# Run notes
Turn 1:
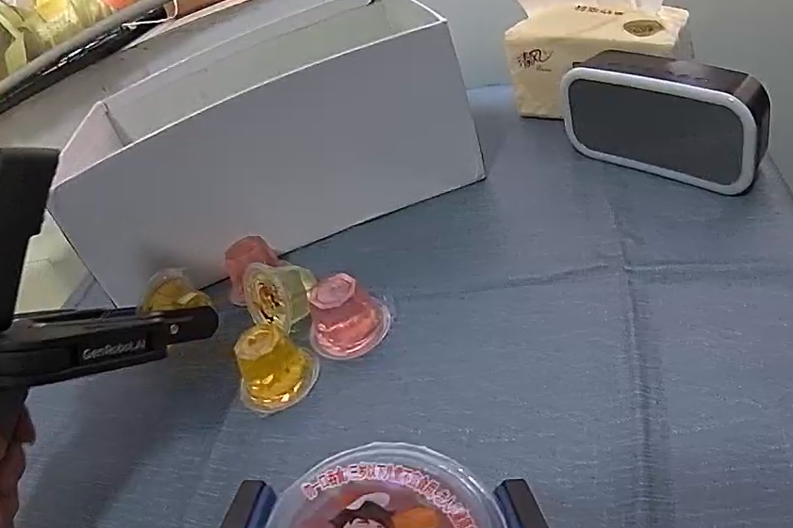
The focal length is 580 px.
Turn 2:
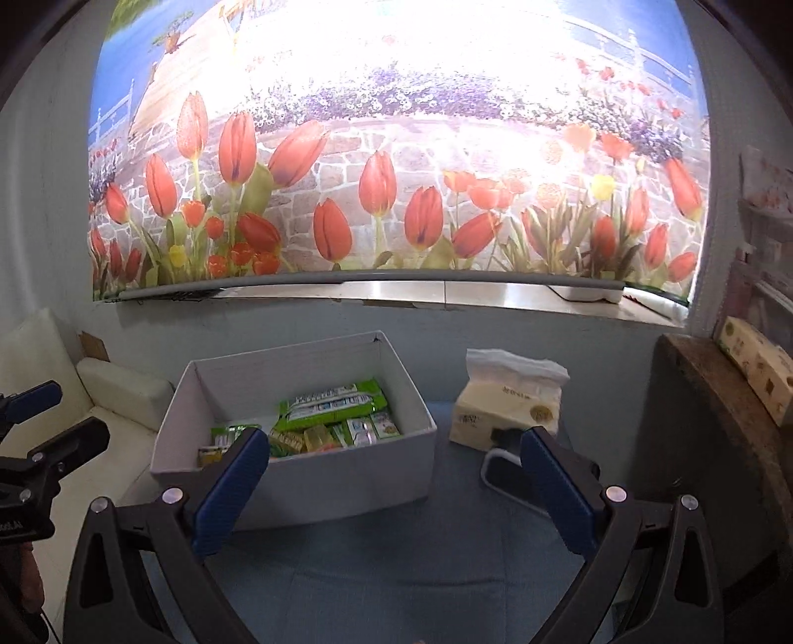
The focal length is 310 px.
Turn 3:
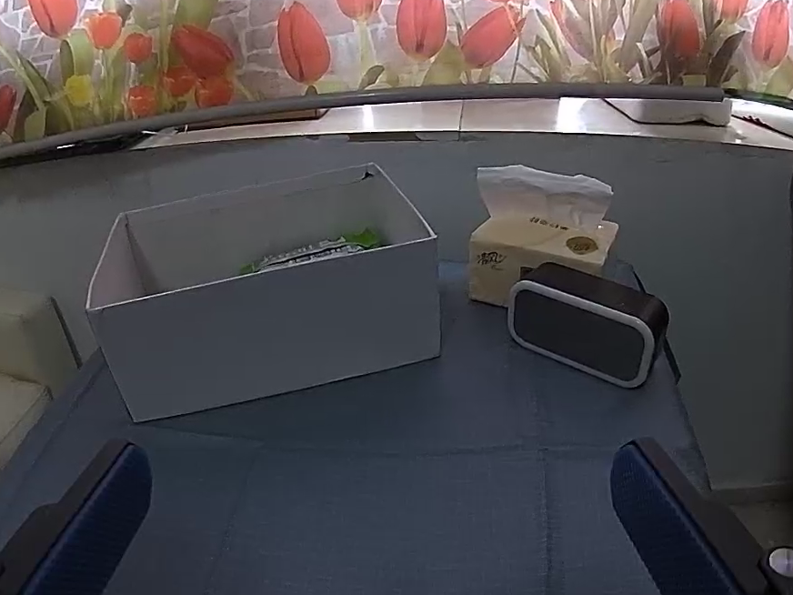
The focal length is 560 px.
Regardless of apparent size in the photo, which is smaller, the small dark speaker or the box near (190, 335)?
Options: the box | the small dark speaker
the small dark speaker
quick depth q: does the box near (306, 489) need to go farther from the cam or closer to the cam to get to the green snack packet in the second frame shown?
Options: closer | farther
farther
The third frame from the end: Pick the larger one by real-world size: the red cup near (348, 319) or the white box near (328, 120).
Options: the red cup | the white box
the white box
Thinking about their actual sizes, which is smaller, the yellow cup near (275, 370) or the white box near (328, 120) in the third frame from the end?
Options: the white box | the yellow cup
the yellow cup
